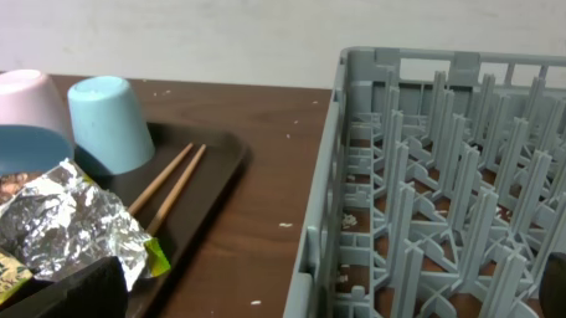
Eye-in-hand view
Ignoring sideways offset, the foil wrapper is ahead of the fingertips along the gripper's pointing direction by 14.0 centimeters.
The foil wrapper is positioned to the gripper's left.
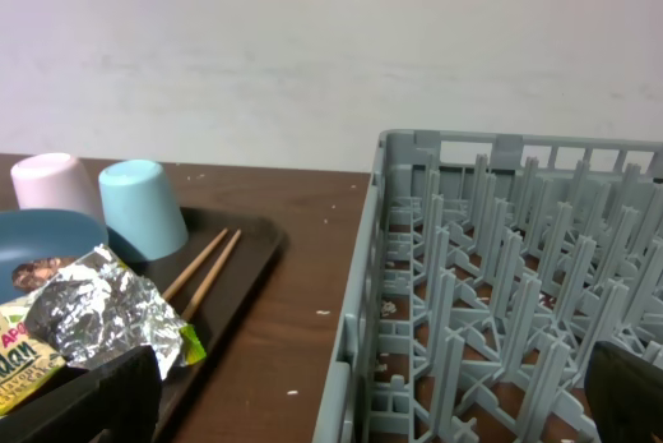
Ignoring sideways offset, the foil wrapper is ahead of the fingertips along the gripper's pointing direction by 14.1 centimeters.
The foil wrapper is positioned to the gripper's left.
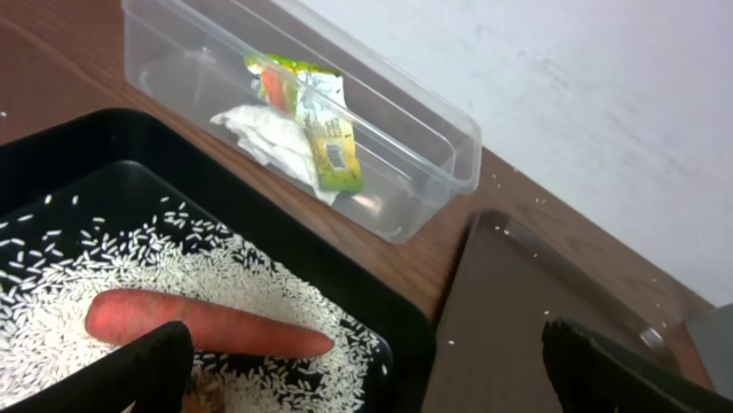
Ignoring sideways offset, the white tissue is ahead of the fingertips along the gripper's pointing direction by 23.5 centimeters.
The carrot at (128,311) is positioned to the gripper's left.
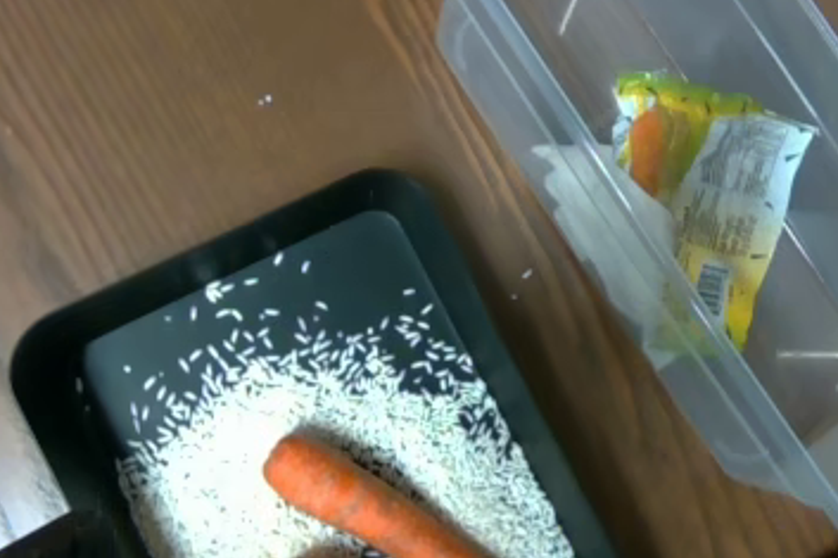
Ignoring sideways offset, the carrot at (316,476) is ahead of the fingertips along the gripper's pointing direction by 18.9 centimeters.
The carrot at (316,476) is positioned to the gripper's left.
